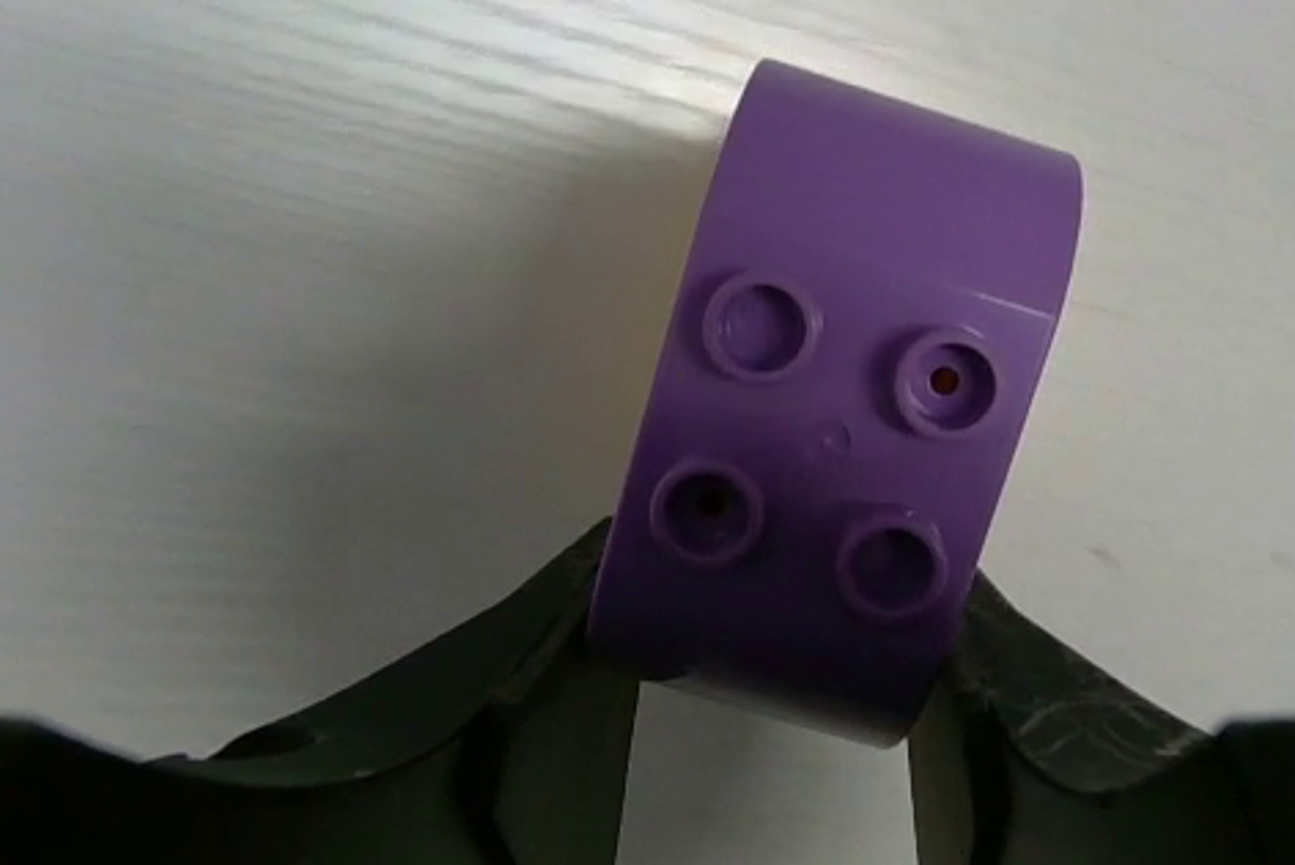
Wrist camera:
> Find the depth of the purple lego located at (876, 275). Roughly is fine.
4 in
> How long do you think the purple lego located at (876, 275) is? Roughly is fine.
2 in
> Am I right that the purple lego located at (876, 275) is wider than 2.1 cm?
Yes
